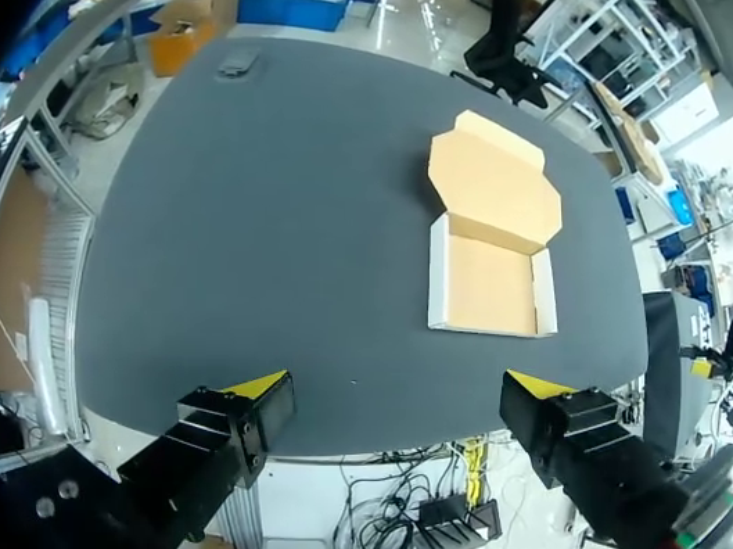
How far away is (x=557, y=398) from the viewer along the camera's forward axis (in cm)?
6.8

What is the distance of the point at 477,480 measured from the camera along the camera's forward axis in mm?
978

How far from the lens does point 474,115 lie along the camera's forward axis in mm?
380

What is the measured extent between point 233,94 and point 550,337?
2.171 ft

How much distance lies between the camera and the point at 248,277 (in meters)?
0.314

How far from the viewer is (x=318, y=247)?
0.346 meters

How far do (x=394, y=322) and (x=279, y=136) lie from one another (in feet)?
0.999

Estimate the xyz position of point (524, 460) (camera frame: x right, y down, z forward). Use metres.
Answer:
(0.761, 0.941, 1.080)

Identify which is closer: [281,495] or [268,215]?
[268,215]

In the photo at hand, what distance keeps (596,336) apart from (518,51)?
3.242 meters

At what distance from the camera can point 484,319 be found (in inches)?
14.89

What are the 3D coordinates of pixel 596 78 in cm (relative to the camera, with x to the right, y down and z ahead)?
(223.5, -202.0, 172.5)

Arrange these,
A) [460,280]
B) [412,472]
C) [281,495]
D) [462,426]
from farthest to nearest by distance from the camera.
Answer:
[412,472] → [281,495] → [460,280] → [462,426]

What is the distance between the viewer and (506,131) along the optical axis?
1.297 ft

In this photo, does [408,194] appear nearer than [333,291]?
No

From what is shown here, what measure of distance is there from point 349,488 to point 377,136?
1.045 m

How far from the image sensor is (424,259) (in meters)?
0.380

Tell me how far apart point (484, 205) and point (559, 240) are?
0.233m

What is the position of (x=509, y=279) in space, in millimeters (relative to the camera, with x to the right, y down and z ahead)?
(218, 7, 410)

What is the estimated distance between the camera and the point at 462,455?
3.164ft

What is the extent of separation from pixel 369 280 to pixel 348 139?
220 millimetres

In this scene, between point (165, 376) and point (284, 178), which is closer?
point (165, 376)

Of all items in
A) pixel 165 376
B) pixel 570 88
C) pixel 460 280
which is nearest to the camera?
pixel 165 376
